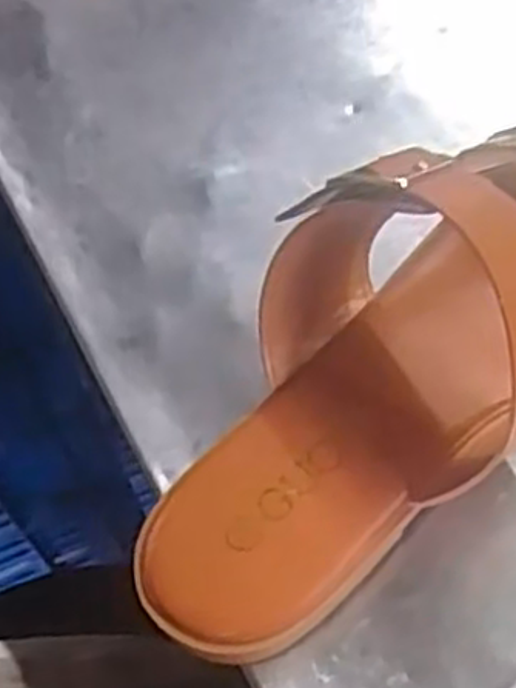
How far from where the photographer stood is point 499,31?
0.40 metres

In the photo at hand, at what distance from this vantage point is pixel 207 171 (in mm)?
388

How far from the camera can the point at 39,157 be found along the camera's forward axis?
40.3cm

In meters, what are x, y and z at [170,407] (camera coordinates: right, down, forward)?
(-0.027, 0.020, 0.336)

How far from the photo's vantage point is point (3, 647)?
16.07 inches

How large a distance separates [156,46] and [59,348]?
314mm

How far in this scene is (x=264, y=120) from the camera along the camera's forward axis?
0.40 metres

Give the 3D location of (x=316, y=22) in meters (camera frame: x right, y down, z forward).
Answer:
(0.024, -0.123, 0.418)

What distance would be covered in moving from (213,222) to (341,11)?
0.362 feet

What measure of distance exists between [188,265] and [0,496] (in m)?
0.52

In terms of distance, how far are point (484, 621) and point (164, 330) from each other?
141 millimetres

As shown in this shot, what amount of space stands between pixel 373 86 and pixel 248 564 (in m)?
0.20

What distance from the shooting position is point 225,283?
1.171 ft

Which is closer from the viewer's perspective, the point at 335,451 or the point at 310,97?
the point at 335,451

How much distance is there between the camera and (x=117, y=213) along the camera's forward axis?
1.254 feet

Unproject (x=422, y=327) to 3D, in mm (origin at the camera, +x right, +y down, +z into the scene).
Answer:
(51, -5, 320)

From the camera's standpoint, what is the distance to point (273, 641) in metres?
0.28

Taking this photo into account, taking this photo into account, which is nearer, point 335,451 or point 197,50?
point 335,451

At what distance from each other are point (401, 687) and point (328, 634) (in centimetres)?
2.6

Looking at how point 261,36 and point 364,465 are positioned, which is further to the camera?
point 261,36

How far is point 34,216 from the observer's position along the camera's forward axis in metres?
0.39
